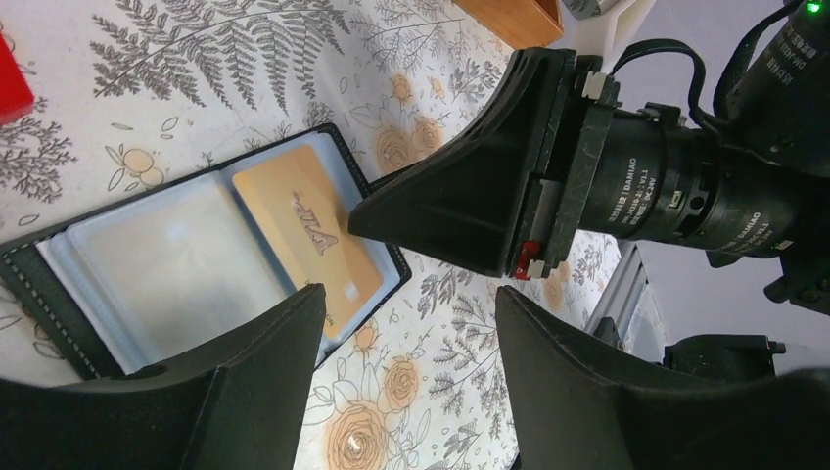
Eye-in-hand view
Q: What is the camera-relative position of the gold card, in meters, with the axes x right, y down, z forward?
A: (-0.062, -0.023, 0.199)
